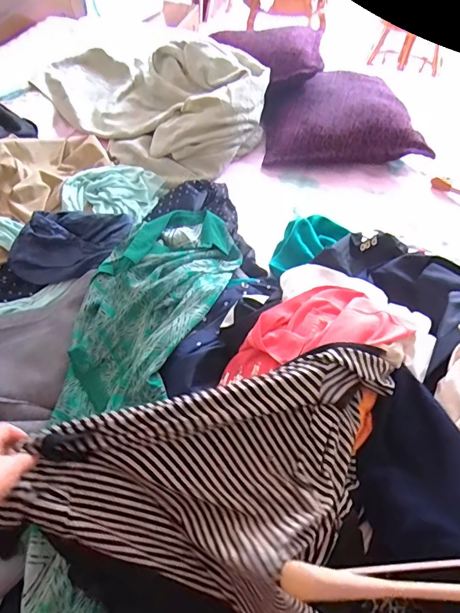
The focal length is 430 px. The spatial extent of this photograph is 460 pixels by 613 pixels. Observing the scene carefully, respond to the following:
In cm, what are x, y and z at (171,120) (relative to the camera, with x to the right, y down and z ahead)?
(-15.1, -48.4, 111.4)

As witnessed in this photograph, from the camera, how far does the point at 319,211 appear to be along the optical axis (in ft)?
3.50

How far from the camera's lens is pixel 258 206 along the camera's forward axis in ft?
3.52

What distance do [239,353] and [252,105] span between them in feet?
2.40

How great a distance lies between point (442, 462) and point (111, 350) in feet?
1.71

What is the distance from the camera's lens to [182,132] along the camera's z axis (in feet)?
3.59

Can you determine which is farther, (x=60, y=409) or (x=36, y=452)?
(x=60, y=409)

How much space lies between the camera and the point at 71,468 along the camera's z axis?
1.665ft

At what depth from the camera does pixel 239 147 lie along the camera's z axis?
1155 mm

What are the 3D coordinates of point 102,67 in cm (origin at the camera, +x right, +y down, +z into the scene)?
(-40.3, -75.2, 135.2)

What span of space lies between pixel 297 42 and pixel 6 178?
896 millimetres

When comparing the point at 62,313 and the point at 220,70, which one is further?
the point at 220,70

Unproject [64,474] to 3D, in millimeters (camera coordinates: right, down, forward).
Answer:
(-194, 197, 505)

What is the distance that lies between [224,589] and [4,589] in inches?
11.79

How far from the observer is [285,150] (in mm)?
1152

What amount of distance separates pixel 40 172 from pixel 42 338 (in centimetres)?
47.7

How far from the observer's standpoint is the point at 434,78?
2272 millimetres

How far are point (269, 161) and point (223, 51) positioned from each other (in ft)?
1.16

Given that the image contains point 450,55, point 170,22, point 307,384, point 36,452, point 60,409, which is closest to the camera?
point 36,452

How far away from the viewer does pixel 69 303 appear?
0.78 meters

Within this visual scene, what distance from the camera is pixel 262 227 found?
3.364 ft

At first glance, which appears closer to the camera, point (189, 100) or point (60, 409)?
point (60, 409)

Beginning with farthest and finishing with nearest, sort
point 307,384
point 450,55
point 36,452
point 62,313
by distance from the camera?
point 450,55, point 62,313, point 307,384, point 36,452
